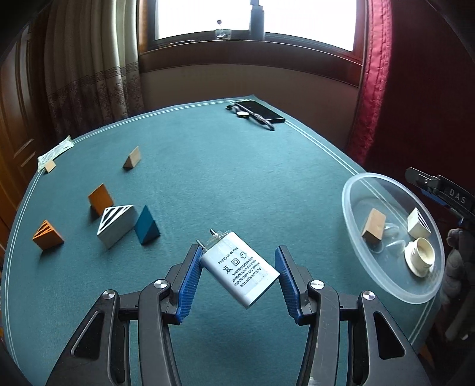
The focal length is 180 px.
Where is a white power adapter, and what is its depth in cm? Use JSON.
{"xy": [239, 269], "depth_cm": 10.0}
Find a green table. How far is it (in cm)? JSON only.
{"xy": [208, 178], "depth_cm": 26.7}
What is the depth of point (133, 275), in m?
0.158
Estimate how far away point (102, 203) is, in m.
0.203
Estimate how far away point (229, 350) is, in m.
0.119
